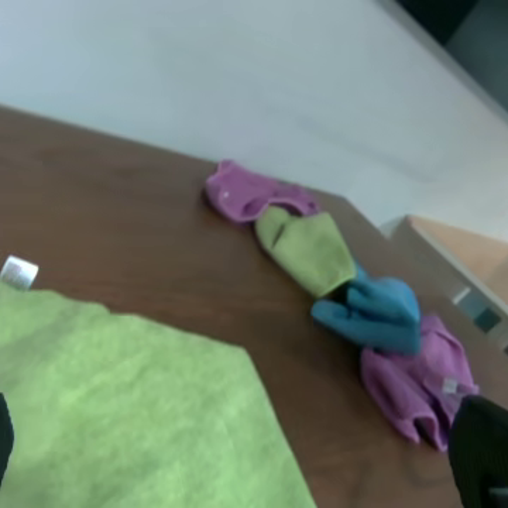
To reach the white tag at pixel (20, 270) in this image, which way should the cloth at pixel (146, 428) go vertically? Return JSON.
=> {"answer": "up"}
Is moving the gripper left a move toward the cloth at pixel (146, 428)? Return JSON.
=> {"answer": true}
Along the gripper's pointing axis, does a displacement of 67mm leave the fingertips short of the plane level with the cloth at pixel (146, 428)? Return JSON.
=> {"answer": true}
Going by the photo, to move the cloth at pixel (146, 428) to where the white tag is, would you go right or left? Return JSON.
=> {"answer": "left"}
